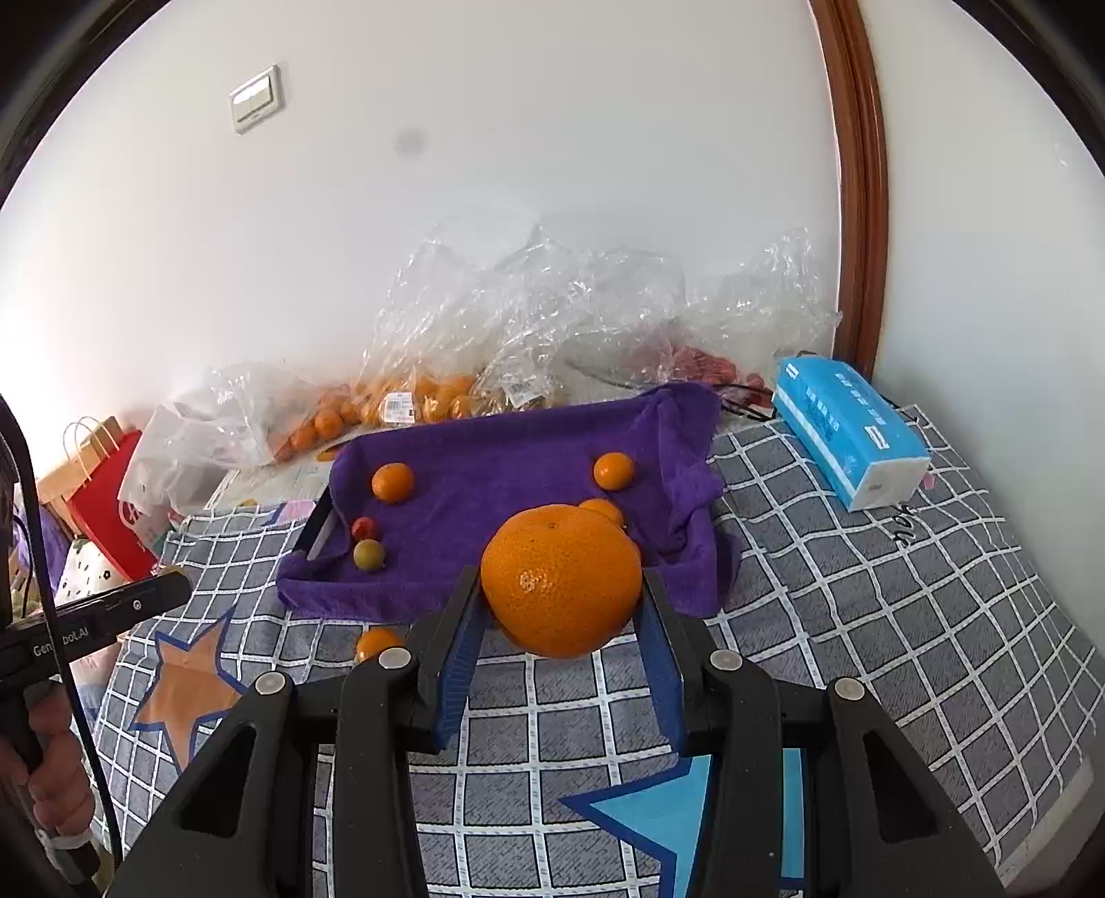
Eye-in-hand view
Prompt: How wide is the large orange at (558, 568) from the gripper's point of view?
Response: about 4.2 cm

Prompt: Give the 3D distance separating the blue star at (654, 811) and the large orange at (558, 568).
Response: about 16.7 cm

